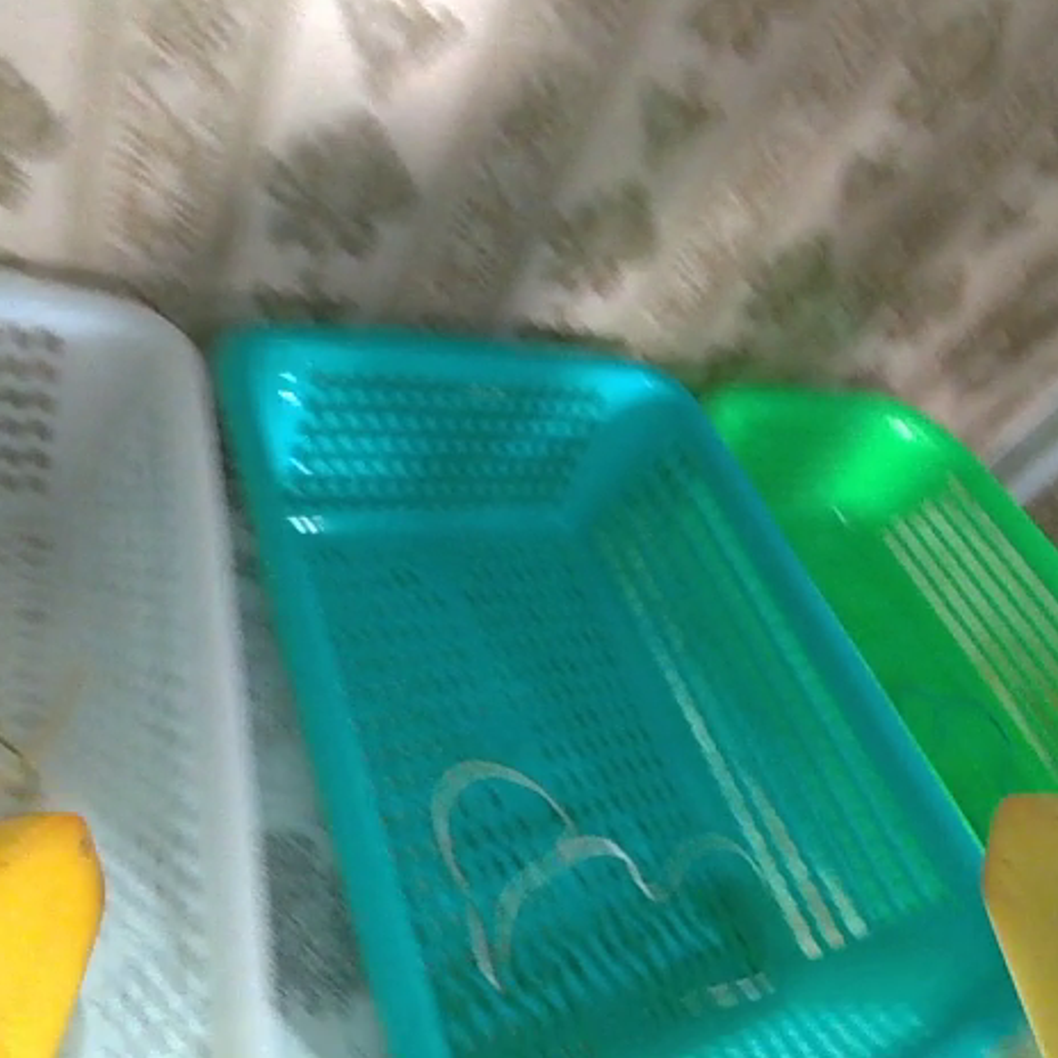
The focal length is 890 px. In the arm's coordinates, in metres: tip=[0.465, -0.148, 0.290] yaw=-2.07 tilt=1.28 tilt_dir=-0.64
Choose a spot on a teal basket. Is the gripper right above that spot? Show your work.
Teal basket: at (313, 639)
Where the gripper would land: below the image
Error right in the image: about -0.006 m
Error up in the image: about 0.143 m
Image right, in the arm's axes = (cos(yaw), sin(yaw)) = (cos(-2.07), sin(-2.07)) = (-0.479, -0.878)
Image up, in the arm's axes = (-sin(yaw), cos(yaw)) = (0.878, -0.479)
Move = error right * image right + error up * image up = -0.006 * (-0.479, -0.878) + 0.143 * (0.878, -0.479) = (0.128, -0.063) m
New position = tip + move = (0.465, -0.148) + (0.128, -0.063) = (0.593, -0.211) m
Distance to move = sqrt(0.128^2 + (-0.063)^2) = 0.143 m
Lined up (within 0.02 m)? 0.143 >= 0.02, so no
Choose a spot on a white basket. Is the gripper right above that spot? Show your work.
White basket: at (131, 550)
Where the gripper would land: below the image
Error right in the image: about -0.075 m
Error up in the image: about 0.188 m
Image right, in the arm's axes = (cos(yaw), sin(yaw)) = (cos(-2.07), sin(-2.07)) = (-0.479, -0.878)
Image up, in the arm's axes = (-sin(yaw), cos(yaw)) = (0.878, -0.479)
Move = error right * image right + error up * image up = -0.075 * (-0.479, -0.878) + 0.188 * (0.878, -0.479) = (0.201, -0.024) m
New position = tip + move = (0.465, -0.148) + (0.201, -0.024) = (0.666, -0.172) m
Distance to move = sqrt(0.201^2 + (-0.024)^2) = 0.202 m
Lined up (within 0.02 m)? 0.202 >= 0.02, so no
